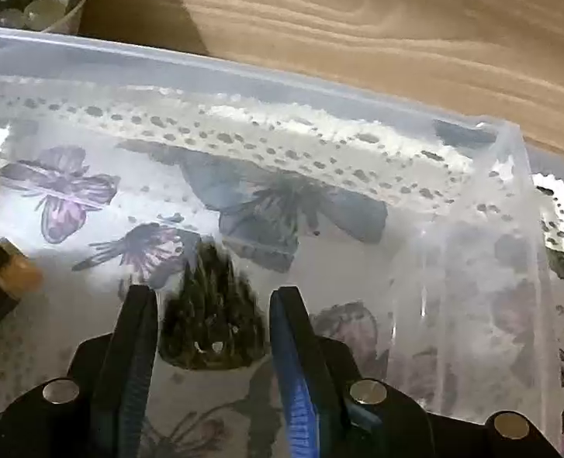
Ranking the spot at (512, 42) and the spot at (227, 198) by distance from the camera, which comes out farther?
The spot at (512, 42), it's more distant.
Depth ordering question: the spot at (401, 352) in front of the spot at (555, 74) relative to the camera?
Yes
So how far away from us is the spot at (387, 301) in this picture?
That's 18.4 cm.
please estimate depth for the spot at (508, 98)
Depth: 25.7 cm.
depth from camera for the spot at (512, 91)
It's roughly 25.3 cm from the lens.
